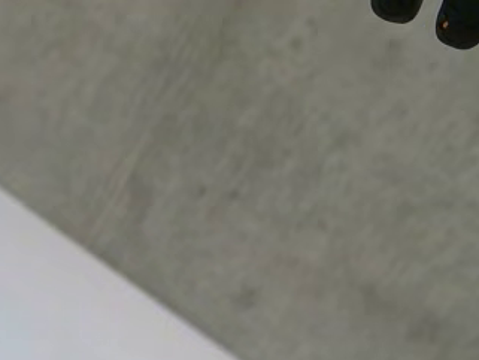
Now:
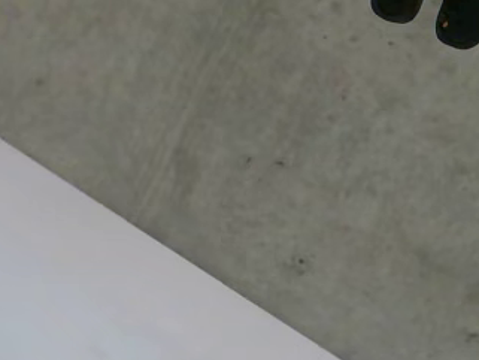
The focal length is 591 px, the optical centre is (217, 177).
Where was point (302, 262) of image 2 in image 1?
[250, 293]
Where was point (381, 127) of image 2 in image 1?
[333, 164]
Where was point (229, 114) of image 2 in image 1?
[185, 143]
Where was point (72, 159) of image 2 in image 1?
[26, 178]
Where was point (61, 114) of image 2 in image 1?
[18, 133]
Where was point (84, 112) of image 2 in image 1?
[40, 133]
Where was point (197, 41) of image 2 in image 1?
[158, 69]
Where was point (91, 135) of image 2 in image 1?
[47, 155]
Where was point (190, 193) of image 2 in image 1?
[143, 219]
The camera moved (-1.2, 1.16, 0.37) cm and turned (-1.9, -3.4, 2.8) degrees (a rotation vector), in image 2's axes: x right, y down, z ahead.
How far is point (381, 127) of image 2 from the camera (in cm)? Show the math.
In image 1: (333, 164)
Lens distortion: small
Corrected for the turn = (333, 164) rotated by (1.9, 3.4, -2.8) degrees = (369, 137)
Disparity in x = 369 - 381 = -12 px
Pixels from centre = 369 - 217 = 152 px
Depth = (focal length * move right - pixels from centre * move ahead) / disparity = (591 * (-1.2) - 152 * 0.37) / (-12) = (-709.2 - 56.24) / (-12) = -765.44 / (-12) = 63.8 cm
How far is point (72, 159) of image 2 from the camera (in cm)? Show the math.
In image 1: (26, 178)
Lens distortion: small
Corrected for the turn = (26, 178) rotated by (1.9, 3.4, -2.8) degrees = (64, 167)
Disparity in x = 64 - 72 = -8 px, too small to triangulate
Depth by eye: about 79.1 cm
